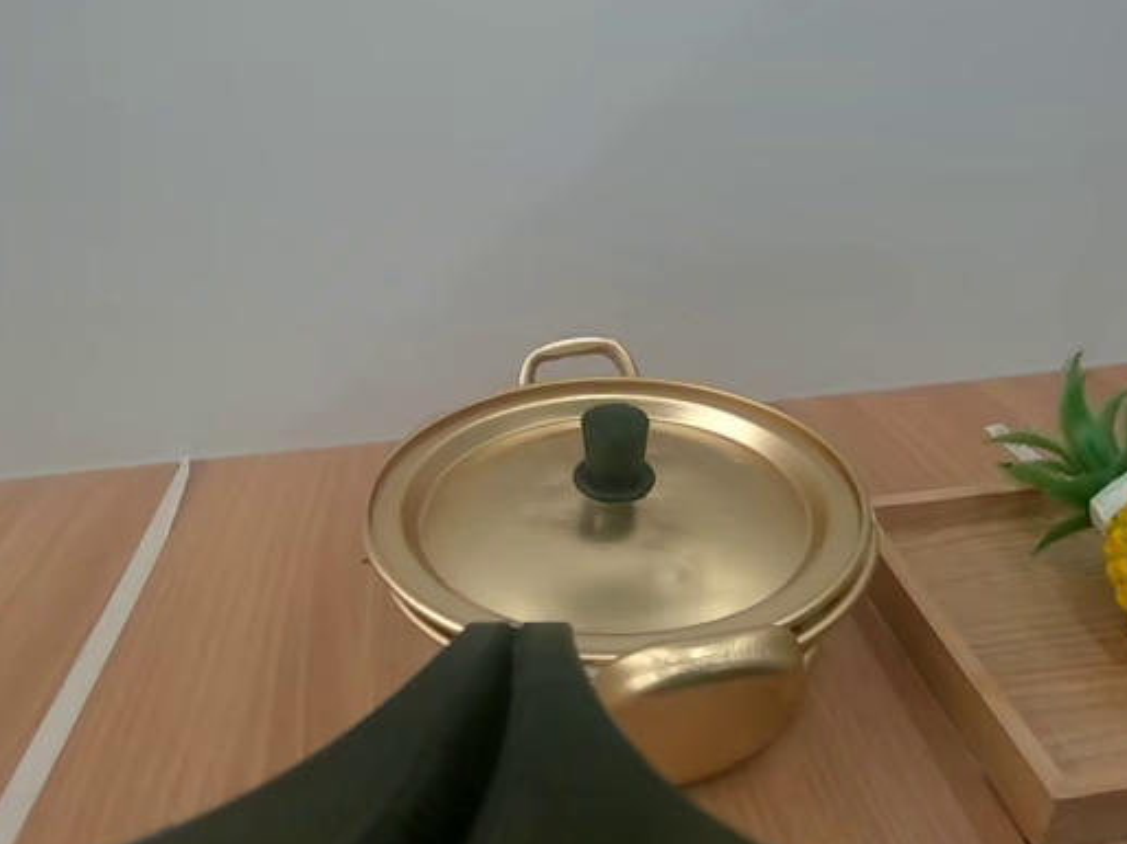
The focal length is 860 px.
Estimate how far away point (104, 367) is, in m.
0.453
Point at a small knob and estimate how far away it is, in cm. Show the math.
Position in the image: (615, 454)
Opposite edges: (613, 402), (613, 500)
Span in pixels = 500 - 402 = 98 px
Real span ≈ 3.3 cm
Distance from the camera = focal length · real span / span in pixels = 860 · 3.3 / 98 = 29.0 cm
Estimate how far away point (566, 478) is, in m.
0.299
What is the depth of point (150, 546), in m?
0.413
